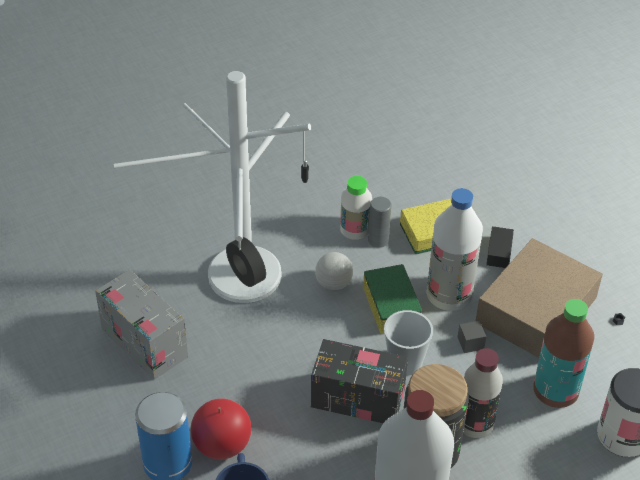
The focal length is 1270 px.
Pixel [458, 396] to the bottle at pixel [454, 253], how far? Looks like 0.27m.
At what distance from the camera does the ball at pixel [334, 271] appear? It's 1.88m away.
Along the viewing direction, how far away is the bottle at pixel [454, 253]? The camera is 1.81m from the bottle at pixel [454, 253].
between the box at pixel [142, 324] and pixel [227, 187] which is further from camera pixel [227, 187]
